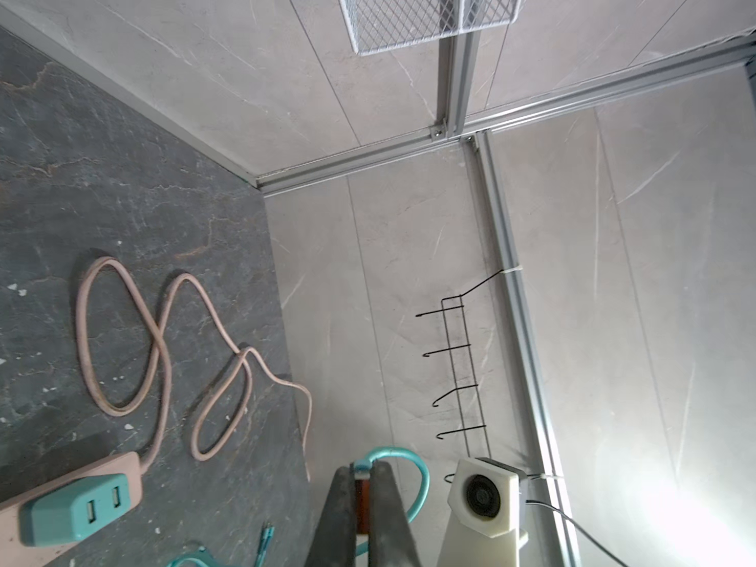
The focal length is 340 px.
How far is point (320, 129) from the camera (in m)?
0.613
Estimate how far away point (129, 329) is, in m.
0.355
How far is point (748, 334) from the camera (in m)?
0.606
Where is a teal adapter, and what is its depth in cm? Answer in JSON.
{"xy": [75, 510], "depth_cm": 21.2}
